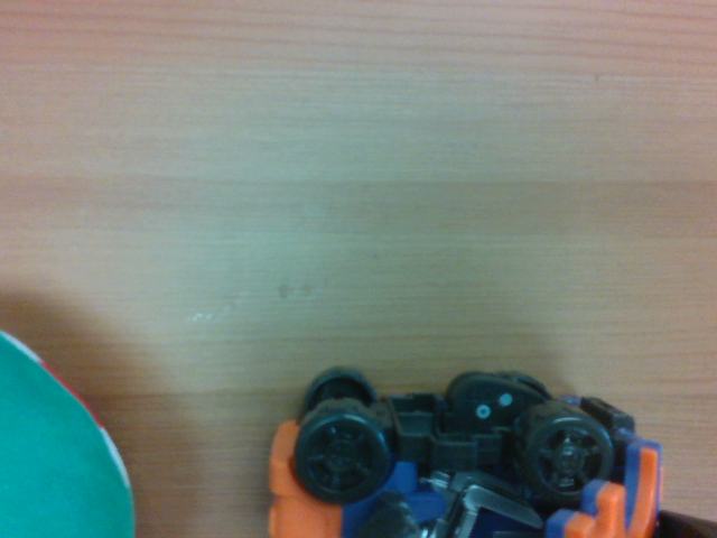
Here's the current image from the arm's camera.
How far does the camera sit from the spot at (142,462) (millimetres)? A rough figure will do. Use a full sentence.
=> Seen from the camera, the spot at (142,462) lies at a depth of 173 millimetres.
How far is the spot at (492,55) from the spot at (118,297) (millimetres)? A rough figure will do. Use a full sentence.
=> A straight line from the spot at (492,55) to the spot at (118,297) would be 116 millimetres long.
quick check: the spot at (375,467) or the spot at (118,297) closer to cam? Use a full sentence.
=> Between the spot at (375,467) and the spot at (118,297), the one more in the foreground is the spot at (375,467).
